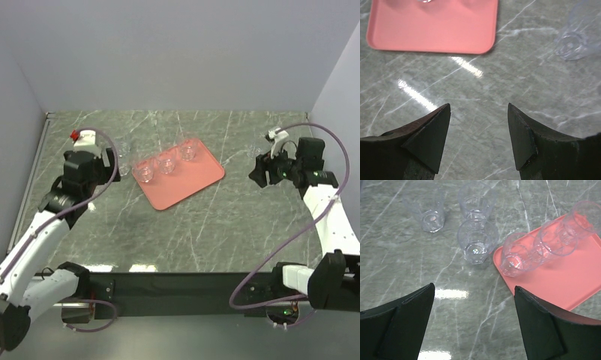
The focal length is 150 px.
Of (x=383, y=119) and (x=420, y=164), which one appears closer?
(x=420, y=164)

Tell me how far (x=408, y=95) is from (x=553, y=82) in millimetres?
319

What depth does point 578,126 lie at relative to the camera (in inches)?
11.51

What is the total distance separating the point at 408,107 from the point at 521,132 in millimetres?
310

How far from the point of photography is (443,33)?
341 mm

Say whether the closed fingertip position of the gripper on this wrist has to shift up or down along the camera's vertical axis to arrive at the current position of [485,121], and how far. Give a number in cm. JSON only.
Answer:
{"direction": "down", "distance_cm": 5.0}

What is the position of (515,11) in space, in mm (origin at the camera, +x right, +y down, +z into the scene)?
(73, -175, 331)

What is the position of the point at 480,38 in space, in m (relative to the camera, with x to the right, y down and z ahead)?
(-0.006, -0.113, 0.330)

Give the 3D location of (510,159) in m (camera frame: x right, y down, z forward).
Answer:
(0.055, 0.144, 0.299)

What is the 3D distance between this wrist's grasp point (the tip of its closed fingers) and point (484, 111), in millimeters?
169

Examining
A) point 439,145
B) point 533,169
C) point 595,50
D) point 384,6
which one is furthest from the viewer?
point 384,6

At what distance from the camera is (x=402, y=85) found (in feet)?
1.12

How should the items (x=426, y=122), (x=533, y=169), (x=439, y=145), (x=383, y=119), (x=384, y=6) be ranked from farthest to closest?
1. (x=384, y=6)
2. (x=383, y=119)
3. (x=439, y=145)
4. (x=426, y=122)
5. (x=533, y=169)

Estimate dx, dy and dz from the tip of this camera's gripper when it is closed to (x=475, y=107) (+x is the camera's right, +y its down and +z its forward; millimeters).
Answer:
(-13, 22, 169)

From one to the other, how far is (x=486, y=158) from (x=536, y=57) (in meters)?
0.24

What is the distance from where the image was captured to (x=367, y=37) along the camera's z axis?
0.35m

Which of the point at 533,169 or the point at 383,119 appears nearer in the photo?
the point at 533,169

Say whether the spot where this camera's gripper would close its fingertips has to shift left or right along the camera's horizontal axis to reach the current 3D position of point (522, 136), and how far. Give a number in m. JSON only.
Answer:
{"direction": "right", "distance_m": 0.029}

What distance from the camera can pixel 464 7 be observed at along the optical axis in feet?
1.12

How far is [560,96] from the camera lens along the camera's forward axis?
302 mm

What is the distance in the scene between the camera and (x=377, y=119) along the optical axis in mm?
340

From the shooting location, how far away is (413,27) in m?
0.35

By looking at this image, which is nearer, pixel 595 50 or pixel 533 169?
pixel 533 169

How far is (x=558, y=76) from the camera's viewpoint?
307 millimetres

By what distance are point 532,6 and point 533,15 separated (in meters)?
0.02

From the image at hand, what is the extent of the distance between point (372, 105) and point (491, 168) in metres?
0.31

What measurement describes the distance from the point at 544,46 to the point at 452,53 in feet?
0.66
